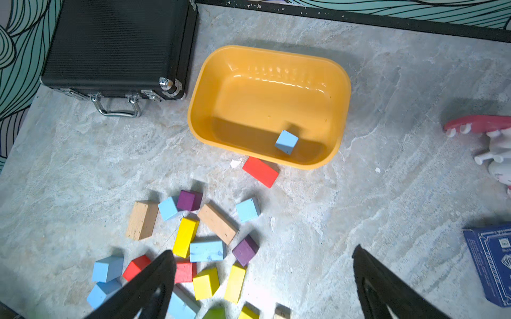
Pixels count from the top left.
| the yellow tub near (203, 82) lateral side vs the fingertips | Left |
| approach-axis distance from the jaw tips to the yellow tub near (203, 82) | 28 cm |
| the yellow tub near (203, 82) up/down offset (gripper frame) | 6 cm up |
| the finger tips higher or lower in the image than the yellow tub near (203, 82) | Lower |
